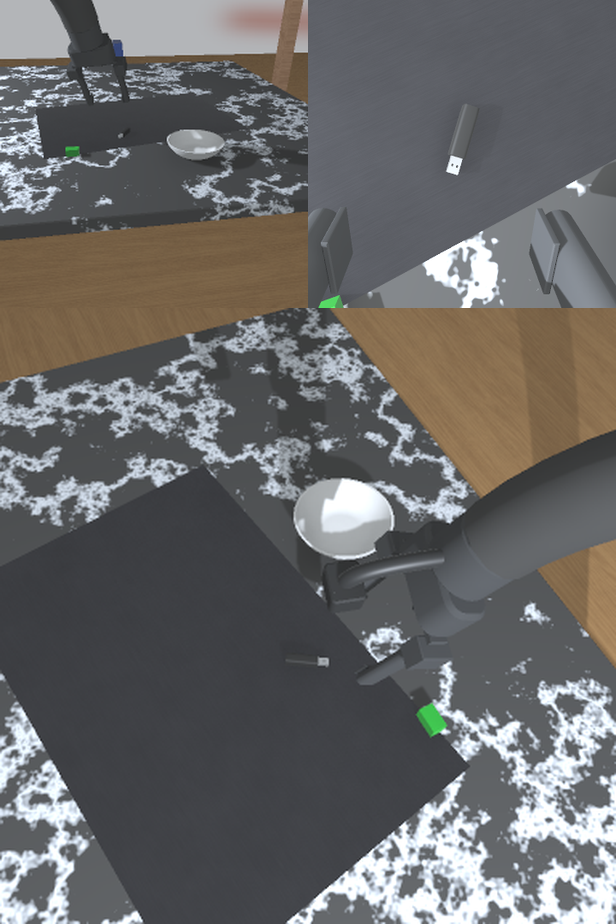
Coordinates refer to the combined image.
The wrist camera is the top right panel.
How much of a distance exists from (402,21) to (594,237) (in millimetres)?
218

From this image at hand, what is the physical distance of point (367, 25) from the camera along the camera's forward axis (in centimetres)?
20.9

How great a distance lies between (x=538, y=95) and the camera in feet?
0.766

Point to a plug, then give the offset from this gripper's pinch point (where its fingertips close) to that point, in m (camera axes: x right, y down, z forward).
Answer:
(462, 137), offset (0.008, -0.041, 0.091)

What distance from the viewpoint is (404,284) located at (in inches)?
8.44

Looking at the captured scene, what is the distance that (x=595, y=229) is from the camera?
0.243 meters

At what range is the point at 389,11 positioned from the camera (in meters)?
0.212

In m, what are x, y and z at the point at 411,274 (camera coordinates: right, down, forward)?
(-0.036, 0.086, 0.215)

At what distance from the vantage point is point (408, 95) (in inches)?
8.44

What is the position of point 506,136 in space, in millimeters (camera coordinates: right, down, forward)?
(33, -13, 229)

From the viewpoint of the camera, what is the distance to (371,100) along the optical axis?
20.9 centimetres

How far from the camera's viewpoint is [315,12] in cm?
20.2

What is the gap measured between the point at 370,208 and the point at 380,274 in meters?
0.047
